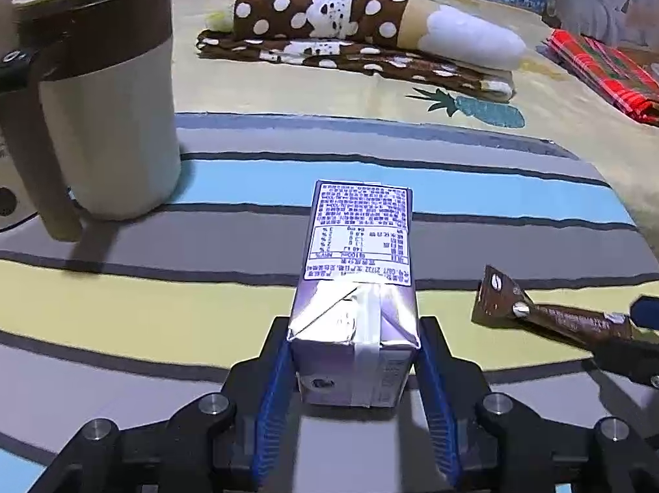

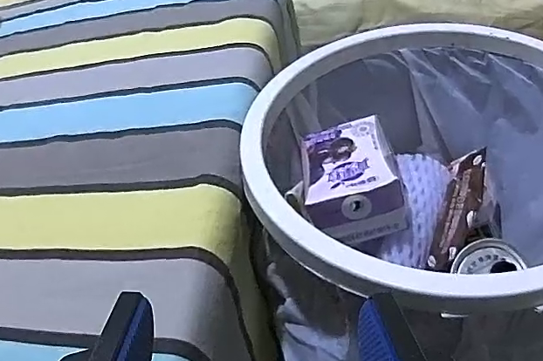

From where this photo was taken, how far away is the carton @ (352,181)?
about 0.275 m

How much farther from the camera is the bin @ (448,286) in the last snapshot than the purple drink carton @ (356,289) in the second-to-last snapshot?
0.087 m

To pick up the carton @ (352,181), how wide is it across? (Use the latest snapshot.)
about 0.052 m

